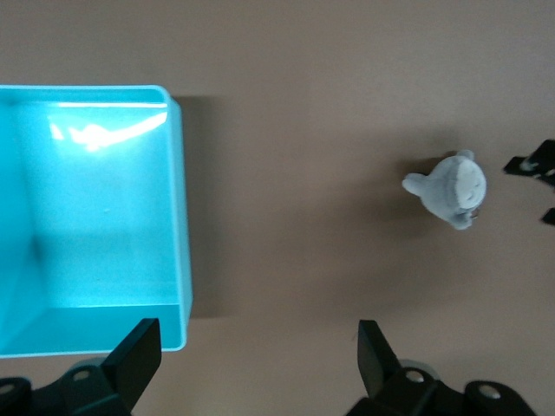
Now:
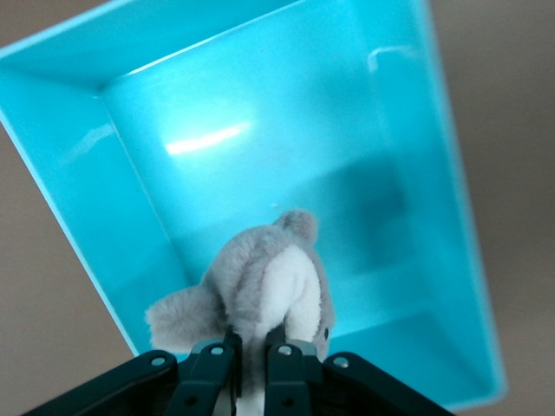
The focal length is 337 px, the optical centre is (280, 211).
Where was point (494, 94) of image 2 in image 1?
[247, 187]
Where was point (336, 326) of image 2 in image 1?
[128, 299]
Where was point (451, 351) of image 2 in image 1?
[180, 325]
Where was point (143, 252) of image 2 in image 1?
[1, 213]
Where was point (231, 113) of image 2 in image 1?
[93, 147]
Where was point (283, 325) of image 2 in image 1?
moved
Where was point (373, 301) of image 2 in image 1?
[155, 288]
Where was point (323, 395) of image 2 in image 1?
on the gripper
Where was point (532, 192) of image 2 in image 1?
[260, 248]
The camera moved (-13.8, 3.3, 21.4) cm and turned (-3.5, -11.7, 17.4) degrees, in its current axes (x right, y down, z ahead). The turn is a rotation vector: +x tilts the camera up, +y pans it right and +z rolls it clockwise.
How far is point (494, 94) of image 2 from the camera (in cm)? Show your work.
Same point in image 1: (247, 187)
Lens distortion: small
With the camera's turn undone = (247, 187) rotated by (3.5, 11.7, -17.4) degrees = (306, 167)
Parallax in x = 306 - 494 = -188 px
Pixels from centre = 306 - 280 = 26 px
Depth = (focal length × move right - pixels from centre × move ahead) / parallax = (337 × (-13.8) - 26 × 21.4) / (-188) = (-4650.6 - 556.4) / (-188) = -5207 / (-188) = 27.7 cm
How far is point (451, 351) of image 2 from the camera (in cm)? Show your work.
Same point in image 1: (180, 325)
Lens distortion: small
With the camera's turn undone = (180, 325) rotated by (3.5, 11.7, -17.4) degrees = (285, 313)
Parallax in x = 285 - 451 = -166 px
Pixels from centre = 285 - 280 = 5 px
Depth = (focal length × move right - pixels from centre × move ahead) / parallax = (337 × (-13.8) - 5 × 21.4) / (-166) = (-4650.6 - 107) / (-166) = -4757.6 / (-166) = 28.7 cm
